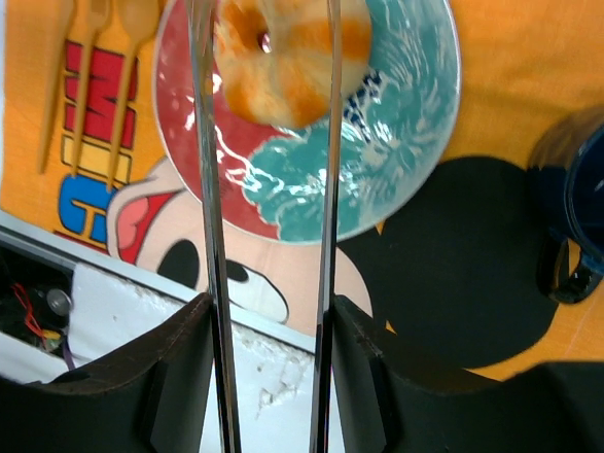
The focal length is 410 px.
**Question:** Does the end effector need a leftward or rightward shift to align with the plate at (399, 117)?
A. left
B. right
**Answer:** B.

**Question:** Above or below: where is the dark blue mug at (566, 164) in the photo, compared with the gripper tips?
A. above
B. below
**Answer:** A.

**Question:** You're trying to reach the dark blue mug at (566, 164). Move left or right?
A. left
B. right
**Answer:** B.

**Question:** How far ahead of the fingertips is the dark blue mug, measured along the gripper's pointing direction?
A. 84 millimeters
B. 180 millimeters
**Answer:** A.

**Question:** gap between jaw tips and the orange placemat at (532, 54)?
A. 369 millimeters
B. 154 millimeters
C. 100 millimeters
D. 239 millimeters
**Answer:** D.

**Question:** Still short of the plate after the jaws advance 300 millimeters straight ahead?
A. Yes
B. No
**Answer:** B.

